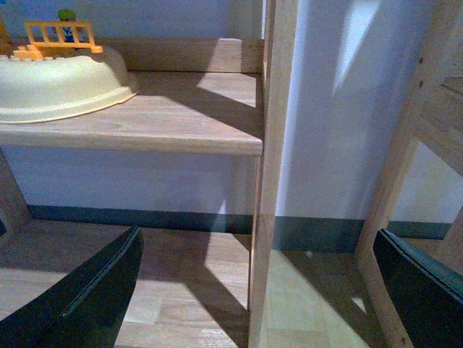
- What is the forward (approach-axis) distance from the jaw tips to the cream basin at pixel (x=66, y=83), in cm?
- About 23.4 cm, forward only.
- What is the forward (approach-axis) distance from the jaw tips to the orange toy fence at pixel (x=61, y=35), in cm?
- About 29.6 cm, forward only.
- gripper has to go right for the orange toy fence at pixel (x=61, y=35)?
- No.
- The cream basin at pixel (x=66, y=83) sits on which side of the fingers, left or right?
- Looks like left.
